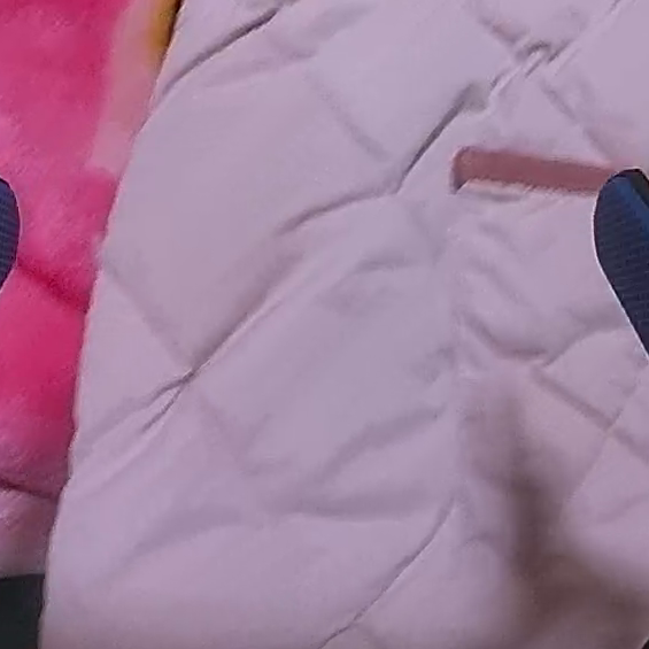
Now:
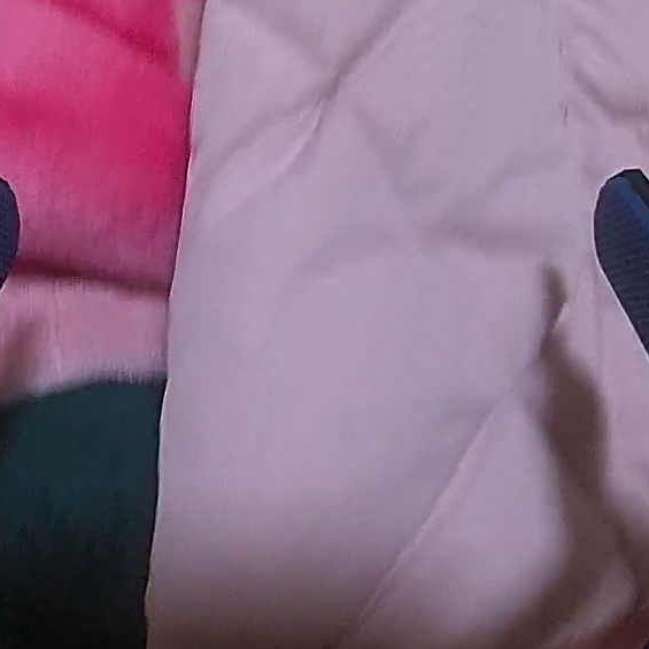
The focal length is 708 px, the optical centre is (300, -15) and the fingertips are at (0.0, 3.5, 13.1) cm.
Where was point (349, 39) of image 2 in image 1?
[207, 333]
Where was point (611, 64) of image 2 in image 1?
[506, 303]
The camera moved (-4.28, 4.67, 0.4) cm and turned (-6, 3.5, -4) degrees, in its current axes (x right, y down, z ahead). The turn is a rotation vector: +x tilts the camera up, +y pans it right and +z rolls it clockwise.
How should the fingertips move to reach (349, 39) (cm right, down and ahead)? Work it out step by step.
Same point in image 1: (207, 333)
Lens distortion: significant, but it mostly cancels in the depth
With the camera's turn undone = (207, 333) rotated by (6, -3.5, 4) degrees = (147, 240)
Shift in x = 147 − 349 = -202 px
Pixels from centre = 147 − 300 = -153 px
Depth = (focal length × move right − pixels from centre × move ahead) ÷ shift = (708 × (-4.28) − (-153) × 0.4) ÷ (-202) = (-3030.24 − (-61.2)) ÷ (-202) = -2969.04 ÷ (-202) = 14.7 cm
Right of the camera = (x − centre x) × depth ÷ focal length = (349 − 300) × 14.7 ÷ 708 = 1.0 cm
Down from the camera = (y − centre y) × depth ÷ focal length = (39 − (-15)) × 14.7 ÷ 708 = 1.1 cm
Offset = (right, down, depth) − fingertips = (1.0, 1.1, 14.7) − (0.0, 3.5, 13.1) = (1.0, -2.4, 1.6) cm
Is that point where the fingertips would close? no
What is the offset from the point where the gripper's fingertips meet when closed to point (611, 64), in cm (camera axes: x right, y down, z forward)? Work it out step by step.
Same point in image 1: (506, 303)
Lens distortion: significant, but it mostly cancels in the depth
With the camera's turn undone = (506, 303) rotated by (6, -3.5, 4) degrees = (434, 225)
Shift in x = 434 − 611 = -177 px
Pixels from centre = 434 − 300 = 134 px
Depth = (focal length × move right − pixels from centre × move ahead) ÷ shift = (708 × (-4.28) − 134 × 0.4) ÷ (-177) = (-3030.24 − 53.6) ÷ (-177) = -3083.84 ÷ (-177) = 17.4 cm
Right of the camera ≈ 8.3 cm
Down from the camera ≈ 2.1 cm
Offset = (right, down, depth) − fingertips = (8.3, 2.1, 17.4) − (0.0, 3.5, 13.1) = (8.3, -1.4, 4.3) cm
Is that point where the fingertips would close? no
